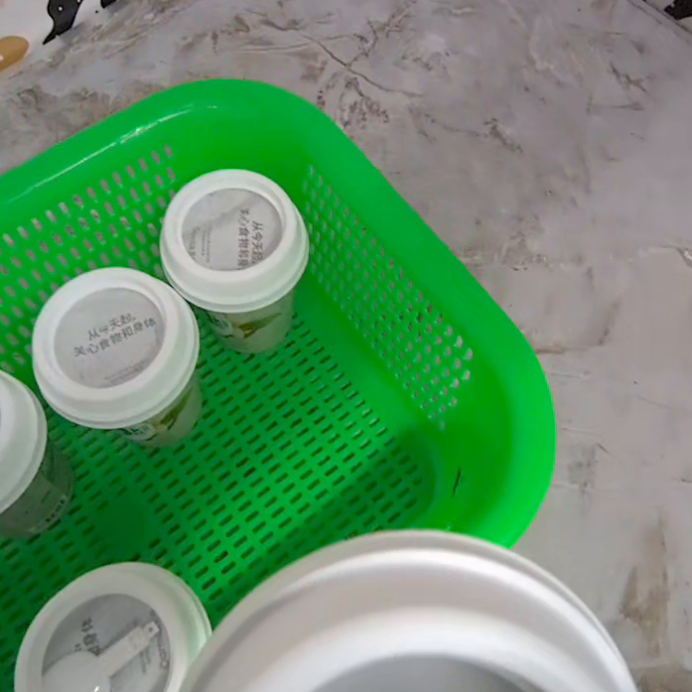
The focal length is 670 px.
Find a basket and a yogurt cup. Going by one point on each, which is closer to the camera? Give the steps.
Basket: pixel (388, 423), depth ≈ 36.8 cm
Yogurt cup: pixel (236, 240), depth ≈ 32.8 cm
Depths: 32.8 < 36.8
Answer: yogurt cup
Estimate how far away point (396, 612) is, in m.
0.079
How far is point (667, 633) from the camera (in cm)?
34.0
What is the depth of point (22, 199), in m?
0.307
